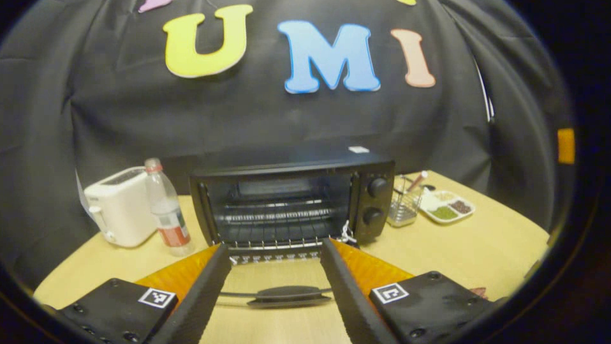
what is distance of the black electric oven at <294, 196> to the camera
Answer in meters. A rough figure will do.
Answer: Looking through the camera, the black electric oven at <294, 196> is about 0.55 m away.
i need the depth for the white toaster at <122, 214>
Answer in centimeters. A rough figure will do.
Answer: From where the picture was taken, the white toaster at <122, 214> is about 31 cm away.
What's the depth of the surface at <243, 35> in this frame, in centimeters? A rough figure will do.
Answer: The surface at <243, 35> is at a depth of 54 cm.
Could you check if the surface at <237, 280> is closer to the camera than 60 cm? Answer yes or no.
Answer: yes
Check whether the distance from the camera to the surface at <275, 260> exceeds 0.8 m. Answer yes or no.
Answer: no
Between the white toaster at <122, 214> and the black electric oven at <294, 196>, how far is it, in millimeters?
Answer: Going straight from the black electric oven at <294, 196> to the white toaster at <122, 214> covers 443 mm.
